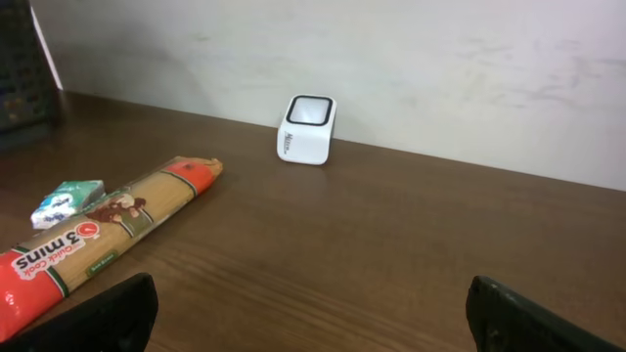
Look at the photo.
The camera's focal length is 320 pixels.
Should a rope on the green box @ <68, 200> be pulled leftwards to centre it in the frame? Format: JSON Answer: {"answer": "no"}
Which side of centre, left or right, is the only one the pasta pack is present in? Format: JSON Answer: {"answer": "left"}
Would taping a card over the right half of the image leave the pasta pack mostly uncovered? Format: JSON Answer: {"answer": "yes"}
